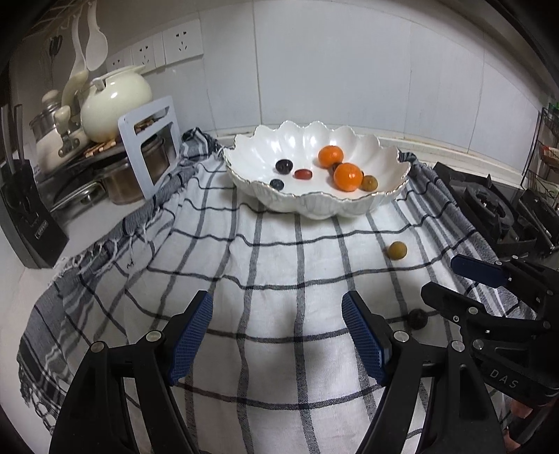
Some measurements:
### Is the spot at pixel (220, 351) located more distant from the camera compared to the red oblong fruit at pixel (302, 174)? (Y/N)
N.

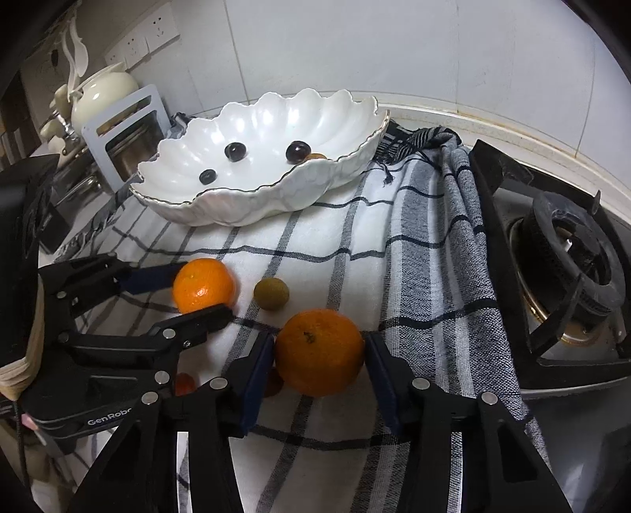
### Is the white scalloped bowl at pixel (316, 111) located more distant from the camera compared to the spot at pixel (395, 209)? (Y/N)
Y.

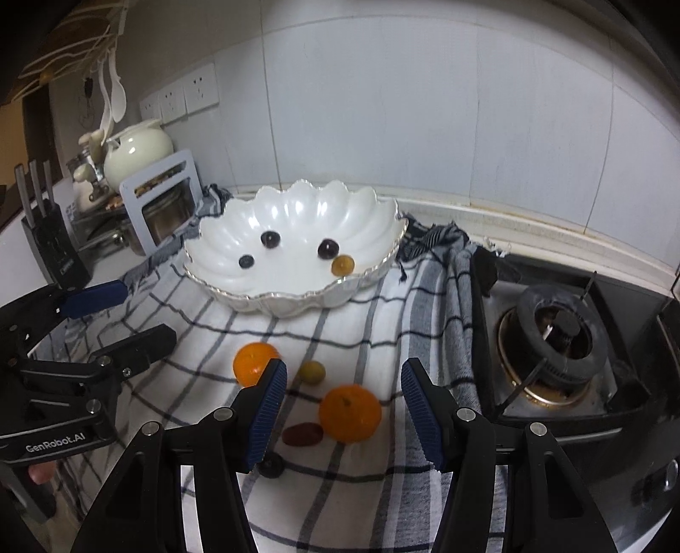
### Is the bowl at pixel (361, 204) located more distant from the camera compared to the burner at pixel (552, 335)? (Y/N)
Y.

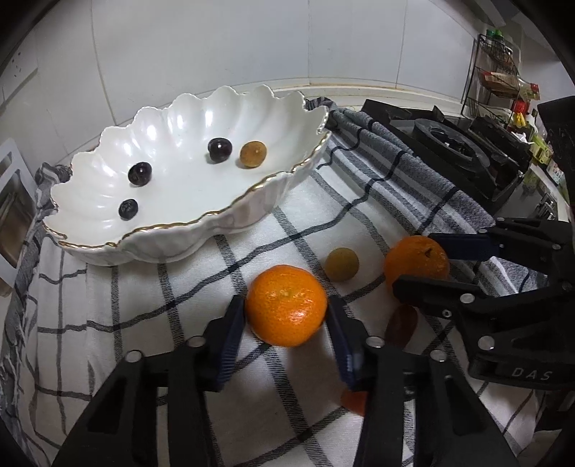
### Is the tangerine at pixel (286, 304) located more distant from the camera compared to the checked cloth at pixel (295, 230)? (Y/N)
N.

